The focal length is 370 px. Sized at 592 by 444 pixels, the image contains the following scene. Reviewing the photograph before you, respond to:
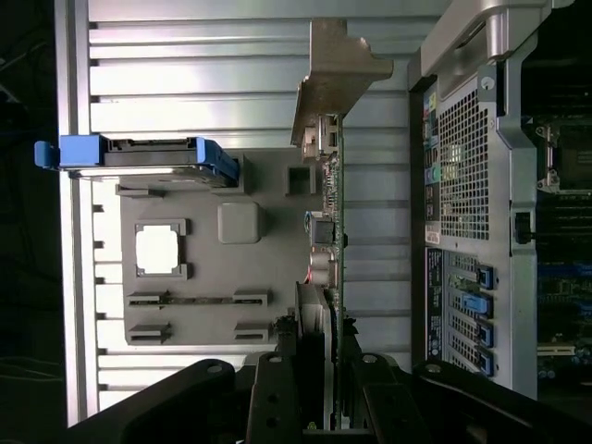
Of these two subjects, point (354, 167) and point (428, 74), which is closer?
point (428, 74)

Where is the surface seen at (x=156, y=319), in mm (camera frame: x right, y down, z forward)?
(-150, 101, 394)

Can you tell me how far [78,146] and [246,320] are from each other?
238mm

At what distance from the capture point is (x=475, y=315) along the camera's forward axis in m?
0.29

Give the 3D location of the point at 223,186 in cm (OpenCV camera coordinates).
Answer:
(-6.8, -3.8, 34.9)

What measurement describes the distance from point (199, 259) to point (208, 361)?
0.979ft

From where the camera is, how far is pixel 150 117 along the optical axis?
1.305 feet

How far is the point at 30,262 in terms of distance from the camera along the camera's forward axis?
49.39 inches

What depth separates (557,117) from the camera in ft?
1.22

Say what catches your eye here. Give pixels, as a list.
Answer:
- gpu [338,166]

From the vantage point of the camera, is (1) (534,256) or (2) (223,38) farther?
(2) (223,38)

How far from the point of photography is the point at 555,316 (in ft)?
1.24

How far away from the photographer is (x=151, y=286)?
39.0cm

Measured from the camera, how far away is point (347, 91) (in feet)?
0.41

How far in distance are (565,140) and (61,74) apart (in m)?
0.54

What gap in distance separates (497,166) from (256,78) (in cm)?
26.3

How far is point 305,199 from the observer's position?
0.39 meters

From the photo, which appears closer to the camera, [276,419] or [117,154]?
[276,419]
